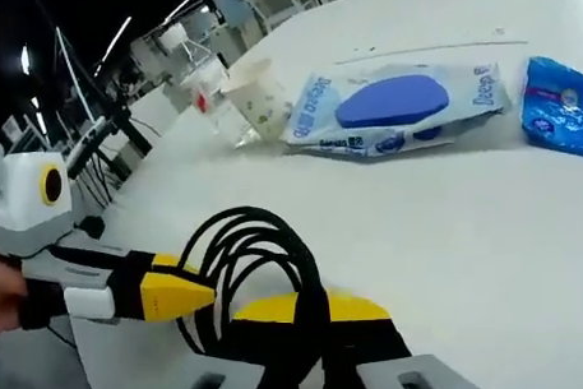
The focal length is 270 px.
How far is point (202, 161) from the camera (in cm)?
38.0
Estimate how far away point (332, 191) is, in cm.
21.8
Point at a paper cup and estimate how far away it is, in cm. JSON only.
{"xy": [253, 89], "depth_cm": 25.9}
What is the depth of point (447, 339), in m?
0.104
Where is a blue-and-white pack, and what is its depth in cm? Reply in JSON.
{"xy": [385, 110], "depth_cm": 22.7}
